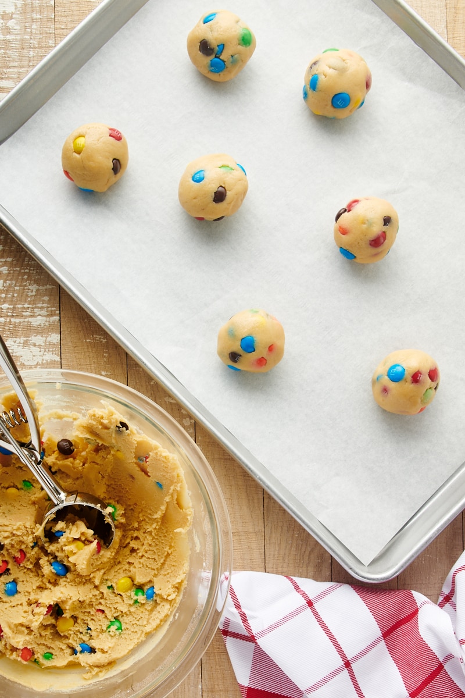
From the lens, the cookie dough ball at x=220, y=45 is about fifty-eight centimetres away.
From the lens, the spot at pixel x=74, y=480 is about fifty-five centimetres away.
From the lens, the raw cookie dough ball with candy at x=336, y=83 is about fifty-eight centimetres away.
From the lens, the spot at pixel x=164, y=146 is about fifty-nine centimetres away.
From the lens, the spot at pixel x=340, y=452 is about fifty-eight centimetres away.
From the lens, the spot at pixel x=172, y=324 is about fifty-eight centimetres away.
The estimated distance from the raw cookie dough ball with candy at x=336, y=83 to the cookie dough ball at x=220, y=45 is seven centimetres.
